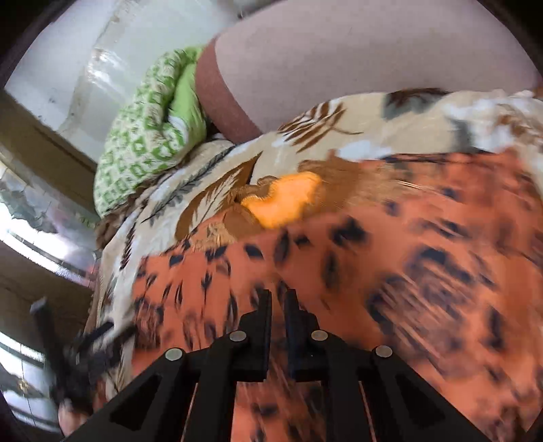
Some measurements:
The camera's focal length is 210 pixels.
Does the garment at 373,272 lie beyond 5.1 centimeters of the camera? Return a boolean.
true
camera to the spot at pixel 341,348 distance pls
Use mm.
66 millimeters
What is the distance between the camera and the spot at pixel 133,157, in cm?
34.0 centimeters
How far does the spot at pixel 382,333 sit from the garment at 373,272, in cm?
3.9 centimeters
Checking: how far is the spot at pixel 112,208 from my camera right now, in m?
0.465 meters
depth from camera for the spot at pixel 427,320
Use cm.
9.1 centimeters
